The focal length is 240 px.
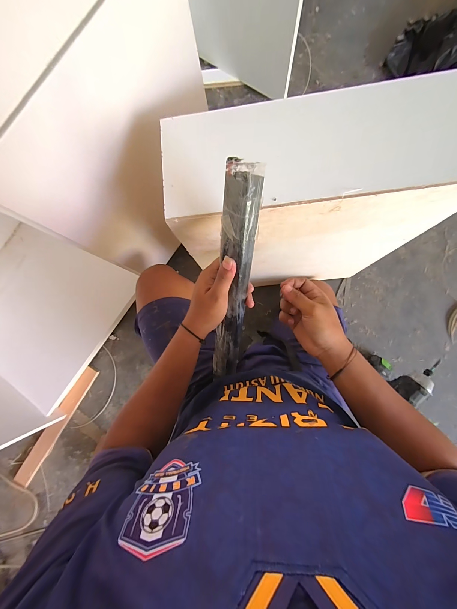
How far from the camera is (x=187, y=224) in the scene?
1.171 ft

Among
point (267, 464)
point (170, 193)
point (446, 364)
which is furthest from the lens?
point (446, 364)

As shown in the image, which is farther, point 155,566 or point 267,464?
point 267,464

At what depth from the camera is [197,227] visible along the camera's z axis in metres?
0.37

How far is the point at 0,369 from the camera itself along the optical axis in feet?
2.72

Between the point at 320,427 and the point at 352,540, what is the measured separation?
10.6 centimetres

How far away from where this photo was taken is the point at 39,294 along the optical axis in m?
0.87

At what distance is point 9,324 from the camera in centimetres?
82.5

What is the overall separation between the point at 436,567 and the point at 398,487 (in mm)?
49

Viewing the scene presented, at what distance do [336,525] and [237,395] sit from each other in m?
0.21

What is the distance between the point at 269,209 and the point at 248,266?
87 millimetres

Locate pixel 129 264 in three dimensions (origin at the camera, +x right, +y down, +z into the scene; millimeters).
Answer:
(-263, -105, 638)

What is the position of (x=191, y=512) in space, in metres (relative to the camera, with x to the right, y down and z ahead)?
(-0.027, 0.154, 0.178)

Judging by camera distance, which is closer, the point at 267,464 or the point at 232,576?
the point at 232,576

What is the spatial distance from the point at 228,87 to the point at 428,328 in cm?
113.5

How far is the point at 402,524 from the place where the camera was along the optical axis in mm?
165

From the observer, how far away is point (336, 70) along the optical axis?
36.16 inches

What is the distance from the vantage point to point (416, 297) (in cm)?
80.9

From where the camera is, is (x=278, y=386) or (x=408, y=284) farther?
(x=408, y=284)

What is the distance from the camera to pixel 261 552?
149mm

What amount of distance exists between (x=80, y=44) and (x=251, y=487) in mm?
495

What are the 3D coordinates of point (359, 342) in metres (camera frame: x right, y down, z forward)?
(0.440, 0.129, 0.808)

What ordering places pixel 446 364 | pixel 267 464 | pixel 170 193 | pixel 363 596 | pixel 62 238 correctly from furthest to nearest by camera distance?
1. pixel 446 364
2. pixel 62 238
3. pixel 170 193
4. pixel 267 464
5. pixel 363 596
